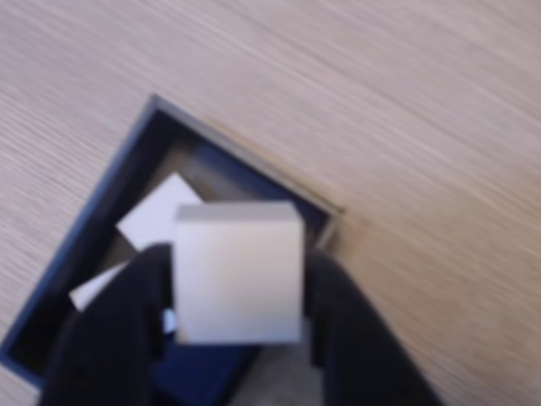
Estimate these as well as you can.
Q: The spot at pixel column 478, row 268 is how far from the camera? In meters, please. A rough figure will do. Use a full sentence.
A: The spot at pixel column 478, row 268 appears at a camera distance of 0.17 m.
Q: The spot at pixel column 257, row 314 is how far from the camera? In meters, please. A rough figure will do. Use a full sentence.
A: The spot at pixel column 257, row 314 appears at a camera distance of 0.12 m.
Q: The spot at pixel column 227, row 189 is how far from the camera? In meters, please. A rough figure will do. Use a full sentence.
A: The spot at pixel column 227, row 189 appears at a camera distance of 0.17 m.
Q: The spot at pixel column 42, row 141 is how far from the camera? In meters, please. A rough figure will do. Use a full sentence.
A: The spot at pixel column 42, row 141 appears at a camera distance of 0.17 m.
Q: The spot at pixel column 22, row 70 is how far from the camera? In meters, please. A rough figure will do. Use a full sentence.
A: The spot at pixel column 22, row 70 appears at a camera distance of 0.17 m.
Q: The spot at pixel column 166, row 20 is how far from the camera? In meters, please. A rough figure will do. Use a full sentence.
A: The spot at pixel column 166, row 20 appears at a camera distance of 0.17 m.
